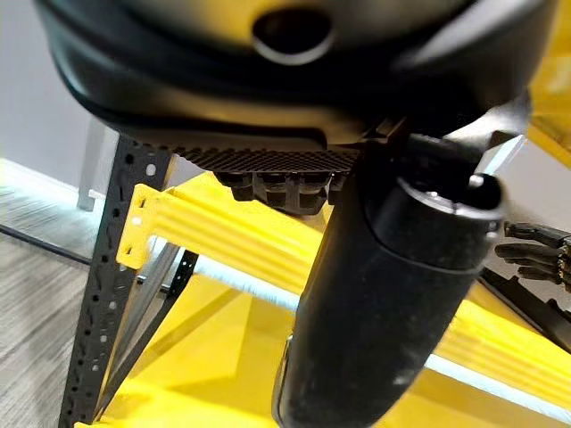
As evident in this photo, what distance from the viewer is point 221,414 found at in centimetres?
45.5

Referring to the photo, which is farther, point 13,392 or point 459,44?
point 13,392

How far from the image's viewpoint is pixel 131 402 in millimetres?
433

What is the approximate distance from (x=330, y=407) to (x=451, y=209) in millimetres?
67

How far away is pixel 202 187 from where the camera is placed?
325 millimetres

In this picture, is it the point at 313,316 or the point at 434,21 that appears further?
the point at 313,316

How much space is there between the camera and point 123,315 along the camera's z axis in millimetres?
368

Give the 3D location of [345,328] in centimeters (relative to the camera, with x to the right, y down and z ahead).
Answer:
(1.2, 2.6, 6.8)

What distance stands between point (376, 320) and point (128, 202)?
315 mm

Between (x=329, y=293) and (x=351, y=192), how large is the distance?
1.04 inches

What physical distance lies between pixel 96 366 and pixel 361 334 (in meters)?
0.469

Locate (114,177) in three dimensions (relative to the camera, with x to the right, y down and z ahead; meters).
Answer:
(-0.197, -0.053, 0.291)

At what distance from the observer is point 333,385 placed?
77mm

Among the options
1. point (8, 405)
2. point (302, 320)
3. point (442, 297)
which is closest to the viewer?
point (442, 297)

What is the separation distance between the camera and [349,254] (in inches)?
2.55

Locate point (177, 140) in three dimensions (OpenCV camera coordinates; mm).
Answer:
(-25, -18, 57)

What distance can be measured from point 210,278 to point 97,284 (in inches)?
19.04

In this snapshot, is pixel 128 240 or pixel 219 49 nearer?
pixel 219 49

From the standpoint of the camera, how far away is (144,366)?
0.491m

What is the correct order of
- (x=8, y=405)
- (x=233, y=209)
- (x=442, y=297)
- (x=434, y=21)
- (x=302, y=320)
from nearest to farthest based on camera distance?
1. (x=434, y=21)
2. (x=442, y=297)
3. (x=302, y=320)
4. (x=233, y=209)
5. (x=8, y=405)

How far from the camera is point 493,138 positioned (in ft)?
0.175

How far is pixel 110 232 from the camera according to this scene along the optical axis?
31.5 centimetres

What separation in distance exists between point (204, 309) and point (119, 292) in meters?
0.359
